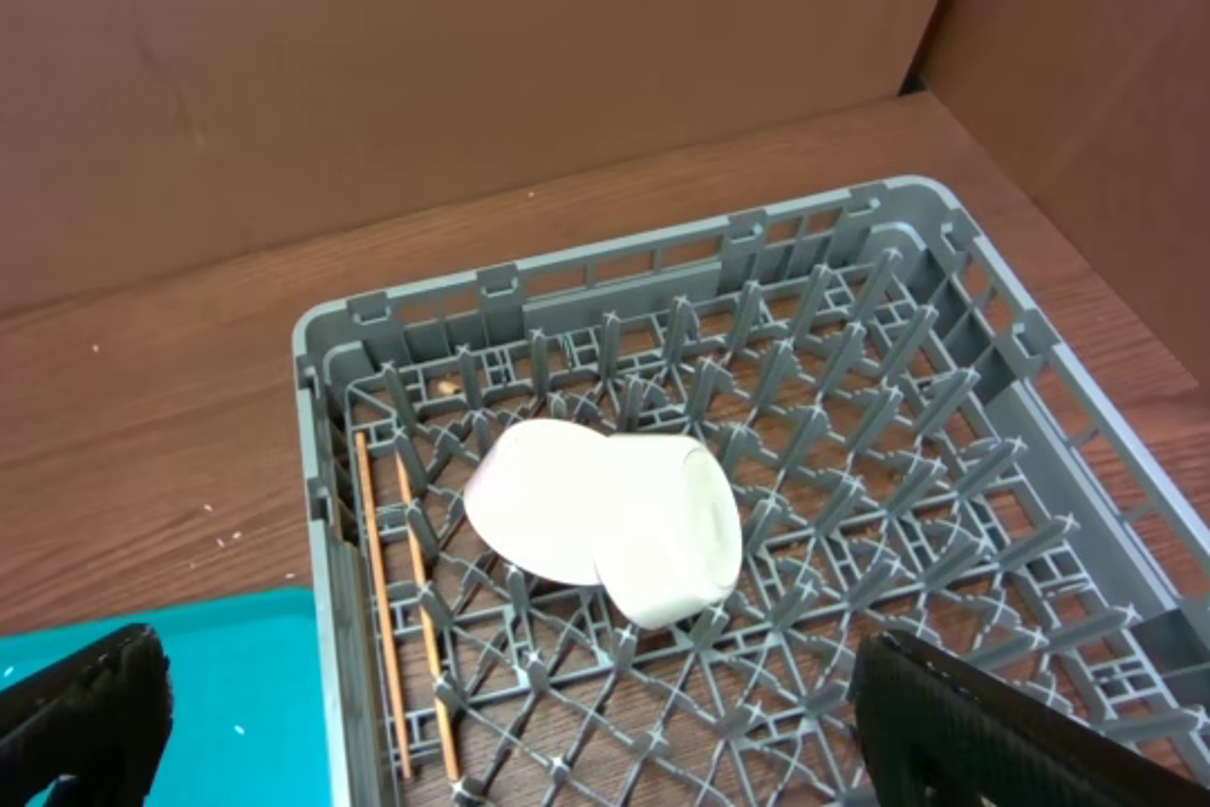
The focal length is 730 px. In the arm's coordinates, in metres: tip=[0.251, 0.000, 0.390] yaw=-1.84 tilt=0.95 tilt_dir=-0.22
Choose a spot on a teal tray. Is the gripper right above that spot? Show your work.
Teal tray: pixel (245, 754)
Where the gripper would land: (556, 784)
Error right in the picture ≈ -0.197 m
Error up in the picture ≈ 0.016 m
Picture right, in the arm's axes = (cos(yaw), sin(yaw)) = (cos(-1.84), sin(-1.84)) = (-0.266, -0.964)
Picture up, in the arm's axes = (-sin(yaw), cos(yaw)) = (0.964, -0.266)
Move = error right × picture right + error up × picture up = -0.197 × (-0.266, -0.964) + 0.016 × (0.964, -0.266) = (0.068, 0.186) m
Goal = tip + move = (0.251, 0.000) + (0.068, 0.186) = (0.319, 0.186) m
Distance to move = √(0.068² + 0.186²) = 0.198 m
Lined up (within 0.02 m)? 0.198 ≥ 0.02, so no
